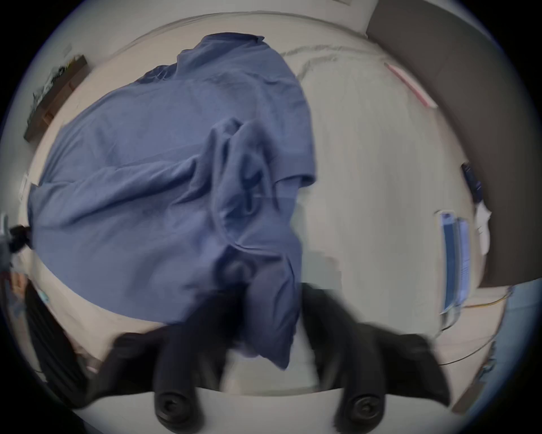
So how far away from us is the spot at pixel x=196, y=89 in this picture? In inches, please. about 5.4 inches
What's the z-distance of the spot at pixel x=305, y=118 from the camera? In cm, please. about 14.3 centimetres
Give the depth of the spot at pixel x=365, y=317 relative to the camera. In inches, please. about 4.4 inches
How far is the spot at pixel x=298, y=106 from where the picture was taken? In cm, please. about 14.5 centimetres
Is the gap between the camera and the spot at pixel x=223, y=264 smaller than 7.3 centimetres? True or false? false
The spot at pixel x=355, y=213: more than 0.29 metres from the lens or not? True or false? false
